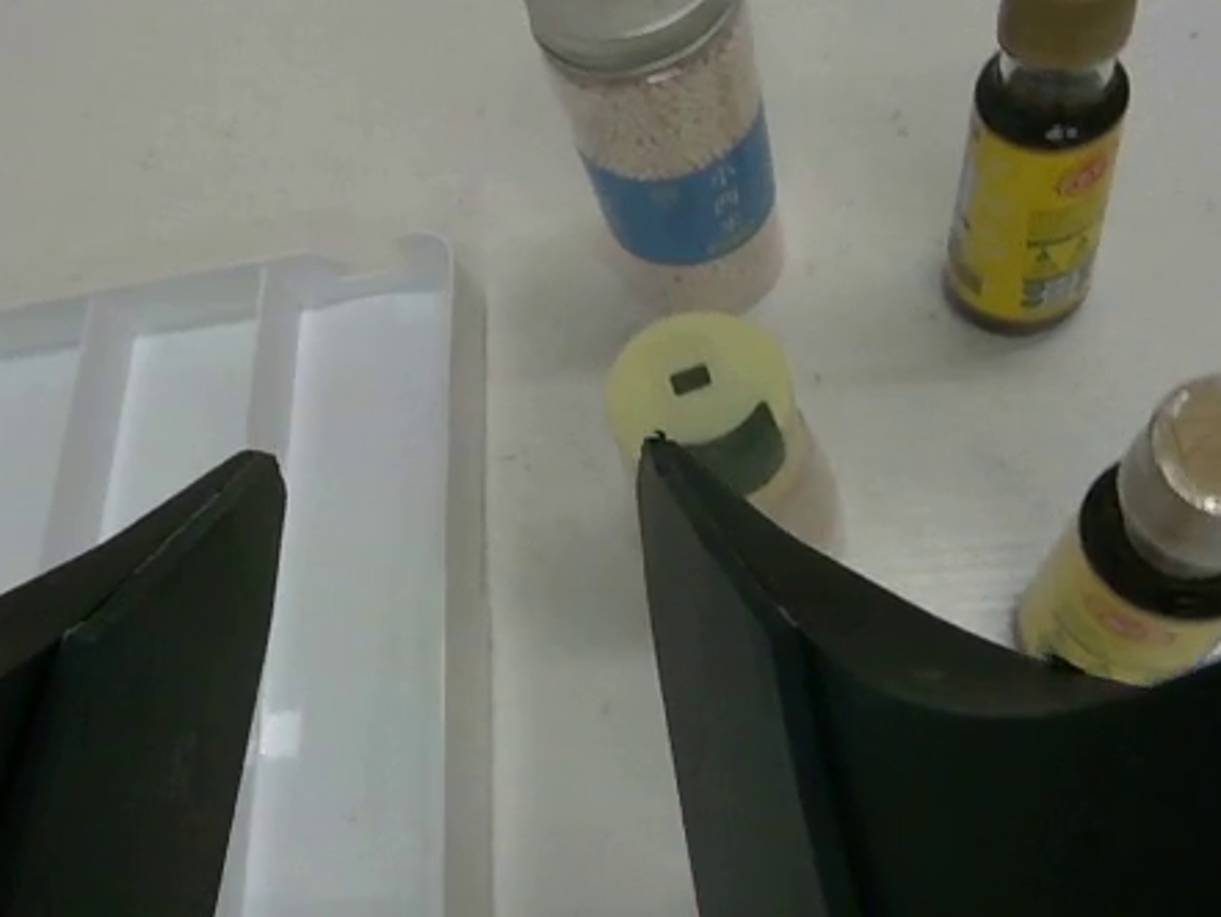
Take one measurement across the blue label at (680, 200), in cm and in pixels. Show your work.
Physical span ≈ 5.3 cm
Opposite edges: (608, 220), (771, 177)
Span in pixels = √((771 - 608)² + (220 - 177)²) = 169 px
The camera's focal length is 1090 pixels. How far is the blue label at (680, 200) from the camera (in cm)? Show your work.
Distance from the camera = focal length · physical span / span in pixels = 1090 · 5.3 / 169 = 34.2 cm
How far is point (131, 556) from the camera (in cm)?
10.4
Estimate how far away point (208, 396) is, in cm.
44.3
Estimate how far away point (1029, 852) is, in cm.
4.8
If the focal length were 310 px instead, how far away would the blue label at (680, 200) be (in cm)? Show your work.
Distance from the camera = focal length · physical span / span in pixels = 310 · 5.3 / 169 = 9.7 cm
